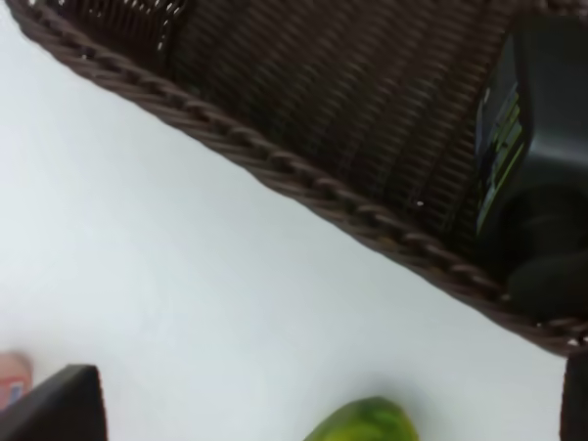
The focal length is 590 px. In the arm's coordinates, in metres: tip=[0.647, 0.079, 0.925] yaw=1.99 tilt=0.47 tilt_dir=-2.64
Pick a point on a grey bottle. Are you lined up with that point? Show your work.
Grey bottle: at (548, 127)
Where the gripper would land: (337, 325)
Gap right in the picture ≈ 0.074 m
Gap up in the picture ≈ 0.075 m
Picture right, in the arm's axes = (cos(yaw), sin(yaw)) = (cos(1.99), sin(1.99)) = (-0.407, 0.913)
Picture up, in the arm's axes = (-sin(yaw), cos(yaw)) = (-0.913, -0.407)
Move = gap right × picture right + gap up × picture up = 0.074 × (-0.407, 0.913) + 0.075 × (-0.913, -0.407) = (-0.099, 0.037) m
Goal = tip + move = (0.647, 0.079) + (-0.099, 0.037) = (0.548, 0.116) m
Length of the move = √((-0.099)² + 0.037²) = 0.106 m
Lined up (within 0.02 m)? 0.106 ≥ 0.02, so no
